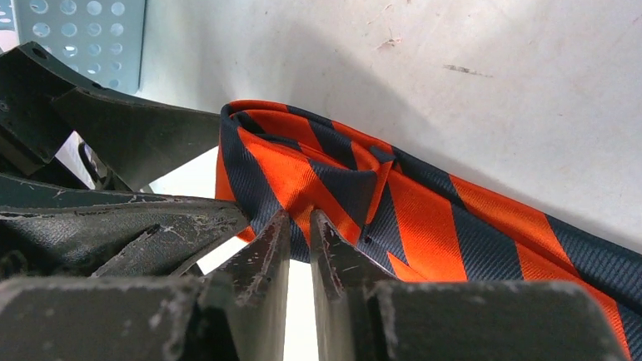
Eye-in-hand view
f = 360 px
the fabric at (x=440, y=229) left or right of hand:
right
